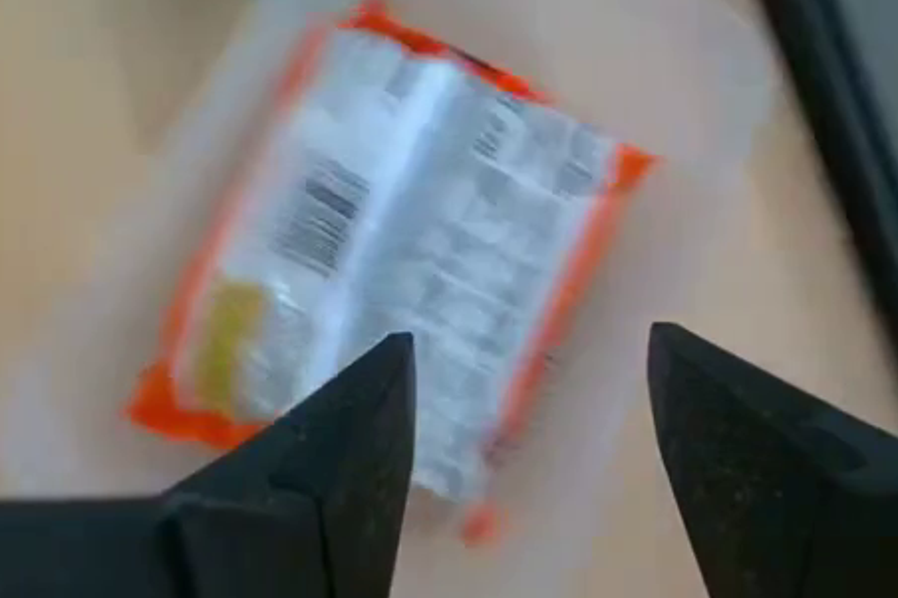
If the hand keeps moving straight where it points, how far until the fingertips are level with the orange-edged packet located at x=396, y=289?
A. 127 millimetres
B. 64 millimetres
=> B
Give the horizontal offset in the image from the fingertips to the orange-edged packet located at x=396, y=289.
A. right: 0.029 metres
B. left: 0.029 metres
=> B
